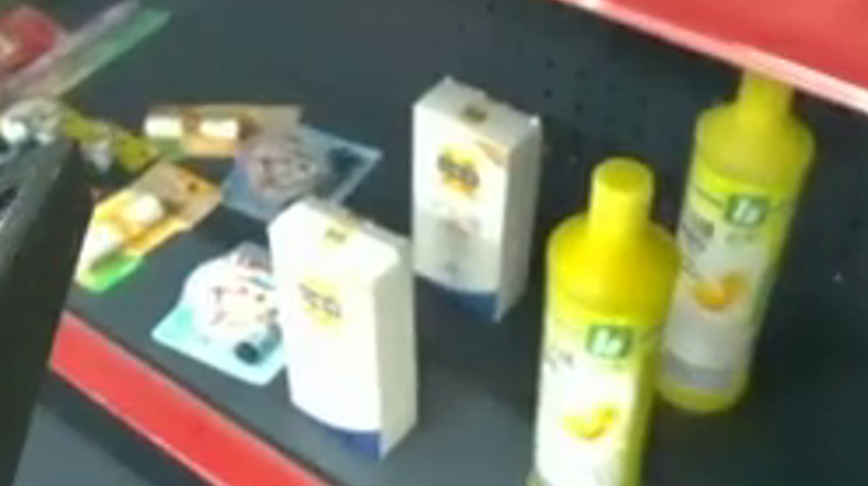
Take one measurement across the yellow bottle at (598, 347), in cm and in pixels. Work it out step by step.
Physical size ≈ 5.1 cm
Endpoints: (543, 344), (655, 352)
Size in the image = √((655 − 543)² + (352 − 344)²) = 112 px
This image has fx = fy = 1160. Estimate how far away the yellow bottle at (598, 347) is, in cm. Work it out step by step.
Distance = focal length × physical size ÷ size in the image = 1160 × 5.1 ÷ 112 = 52.8 cm
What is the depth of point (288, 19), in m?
0.918
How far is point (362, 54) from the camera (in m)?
0.890
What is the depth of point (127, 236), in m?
0.783
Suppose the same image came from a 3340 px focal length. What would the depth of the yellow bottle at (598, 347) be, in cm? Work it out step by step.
Distance = focal length × physical size ÷ size in the image = 3340 × 5.1 ÷ 112 = 152.1 cm
